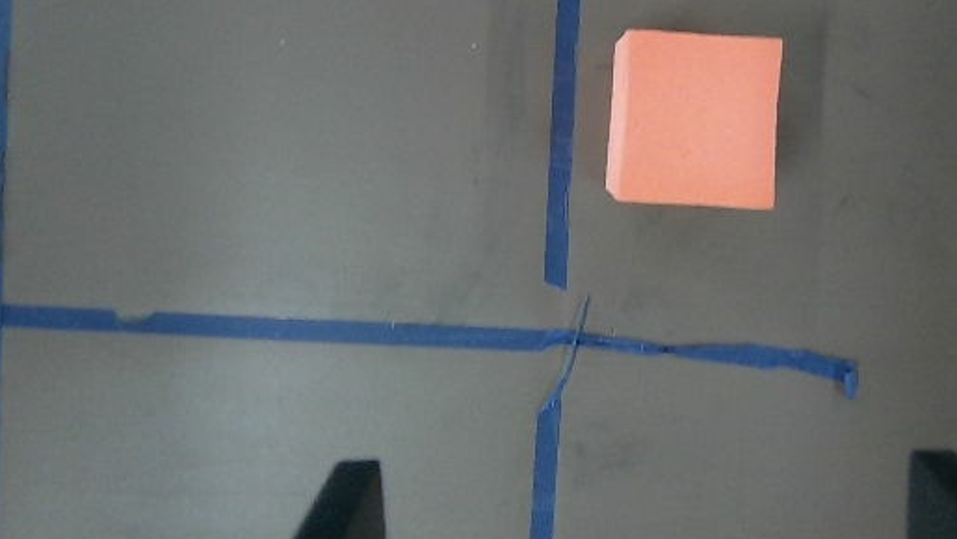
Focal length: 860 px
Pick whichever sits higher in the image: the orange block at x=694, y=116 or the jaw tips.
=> the orange block at x=694, y=116
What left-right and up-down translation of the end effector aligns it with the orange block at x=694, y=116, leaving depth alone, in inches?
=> right 1.2 inches / up 2.2 inches
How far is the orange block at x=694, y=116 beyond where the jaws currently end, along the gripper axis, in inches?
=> 6.4 inches
